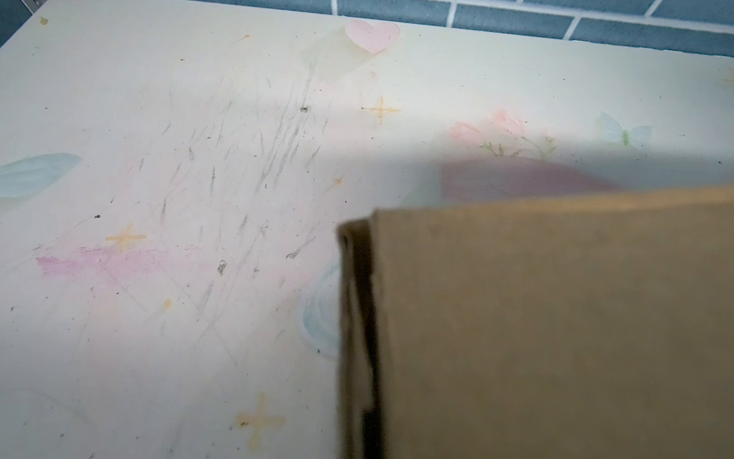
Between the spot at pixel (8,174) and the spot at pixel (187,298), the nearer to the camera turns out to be the spot at pixel (187,298).
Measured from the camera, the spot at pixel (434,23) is 35.3 centimeters away.
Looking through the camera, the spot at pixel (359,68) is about 28.5 centimeters away.
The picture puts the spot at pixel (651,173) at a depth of 23.4 centimeters.
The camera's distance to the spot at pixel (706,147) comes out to 24.9 centimeters.
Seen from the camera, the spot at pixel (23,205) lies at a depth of 21.1 centimeters.
